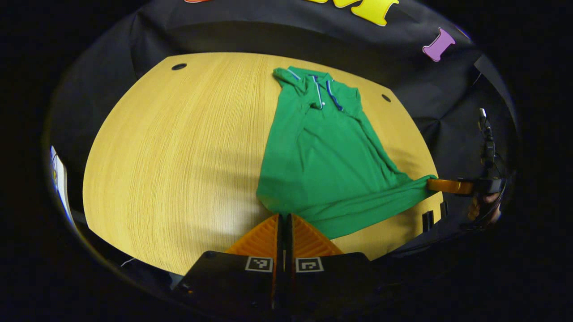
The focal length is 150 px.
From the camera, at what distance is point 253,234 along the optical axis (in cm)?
10.4

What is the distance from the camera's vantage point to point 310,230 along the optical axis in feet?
0.359

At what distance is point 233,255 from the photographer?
0.065m

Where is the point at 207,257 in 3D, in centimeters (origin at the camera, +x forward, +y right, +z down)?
(5.7, -4.6, 6.4)

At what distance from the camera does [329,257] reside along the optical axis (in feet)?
0.207

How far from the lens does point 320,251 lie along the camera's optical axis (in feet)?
0.261

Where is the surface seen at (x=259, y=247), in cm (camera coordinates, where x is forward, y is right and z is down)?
(8.7, -1.9, 7.0)

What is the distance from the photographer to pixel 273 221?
0.413ft

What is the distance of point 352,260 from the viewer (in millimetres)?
57

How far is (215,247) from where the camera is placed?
135mm

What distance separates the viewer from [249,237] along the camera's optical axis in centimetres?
9.8
